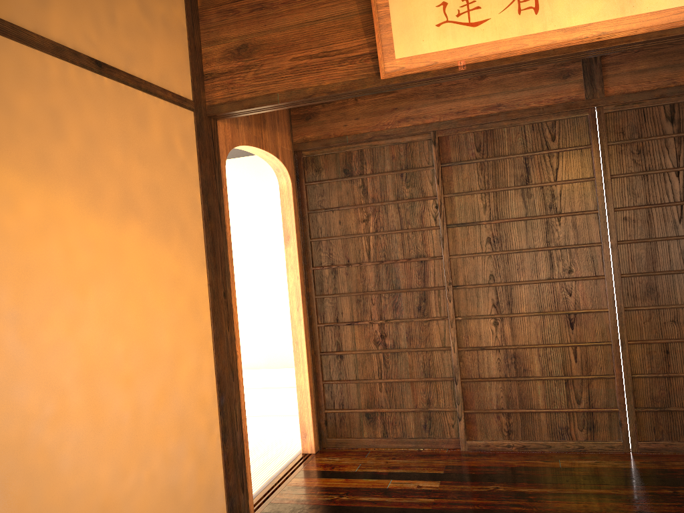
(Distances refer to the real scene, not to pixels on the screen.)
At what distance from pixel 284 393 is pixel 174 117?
3734 millimetres

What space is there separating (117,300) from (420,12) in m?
1.69

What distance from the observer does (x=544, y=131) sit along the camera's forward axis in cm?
355

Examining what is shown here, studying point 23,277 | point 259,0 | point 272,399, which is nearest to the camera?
point 23,277

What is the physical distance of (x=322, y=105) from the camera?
12.9ft

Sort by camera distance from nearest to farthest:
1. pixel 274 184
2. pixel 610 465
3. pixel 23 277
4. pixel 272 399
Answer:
pixel 23 277 < pixel 610 465 < pixel 272 399 < pixel 274 184

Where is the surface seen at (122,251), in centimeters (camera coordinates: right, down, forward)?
(-81, 4, 218)

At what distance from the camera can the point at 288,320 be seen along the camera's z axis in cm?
711

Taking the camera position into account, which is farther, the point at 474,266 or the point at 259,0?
the point at 474,266

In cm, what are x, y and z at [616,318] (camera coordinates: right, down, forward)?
(158, 45, 341)

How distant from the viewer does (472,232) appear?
3666mm

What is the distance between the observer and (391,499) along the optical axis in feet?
9.99

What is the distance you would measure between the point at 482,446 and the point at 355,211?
1.68 meters

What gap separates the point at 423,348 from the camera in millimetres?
3783

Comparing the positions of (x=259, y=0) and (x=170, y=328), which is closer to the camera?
(x=170, y=328)

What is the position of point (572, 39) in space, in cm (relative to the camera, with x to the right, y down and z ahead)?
(93, -80, 238)

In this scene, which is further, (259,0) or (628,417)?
(628,417)

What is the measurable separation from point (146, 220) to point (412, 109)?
2.01 metres

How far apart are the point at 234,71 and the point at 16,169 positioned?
132 cm

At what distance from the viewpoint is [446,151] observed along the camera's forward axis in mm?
3713

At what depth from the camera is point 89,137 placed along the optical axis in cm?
207

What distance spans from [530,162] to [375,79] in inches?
54.5

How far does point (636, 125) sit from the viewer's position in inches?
134
